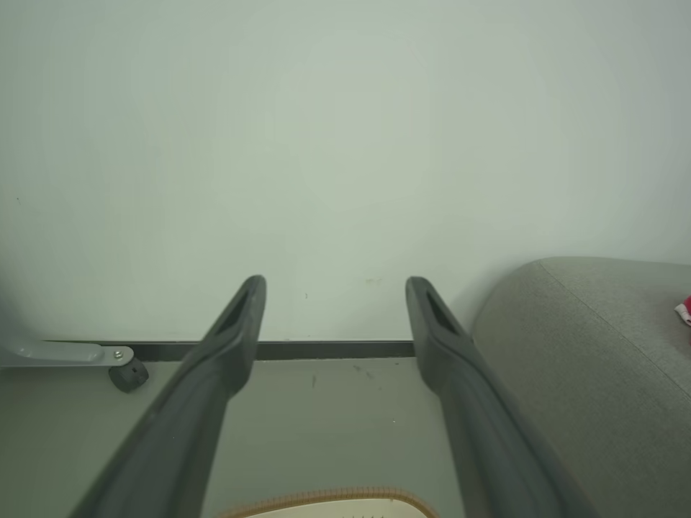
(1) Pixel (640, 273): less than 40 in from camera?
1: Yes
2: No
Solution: 1
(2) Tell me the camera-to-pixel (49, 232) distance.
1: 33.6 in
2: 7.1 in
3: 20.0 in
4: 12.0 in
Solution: 3
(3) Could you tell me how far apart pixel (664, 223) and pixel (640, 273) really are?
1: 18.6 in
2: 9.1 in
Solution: 2
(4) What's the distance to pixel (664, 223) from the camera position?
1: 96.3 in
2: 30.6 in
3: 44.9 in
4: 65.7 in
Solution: 2
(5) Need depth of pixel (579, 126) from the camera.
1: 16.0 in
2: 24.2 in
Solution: 2
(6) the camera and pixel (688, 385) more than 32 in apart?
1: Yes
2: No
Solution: 2
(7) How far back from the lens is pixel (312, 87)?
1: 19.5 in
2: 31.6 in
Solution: 1
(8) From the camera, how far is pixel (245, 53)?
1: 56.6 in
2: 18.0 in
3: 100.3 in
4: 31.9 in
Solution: 2
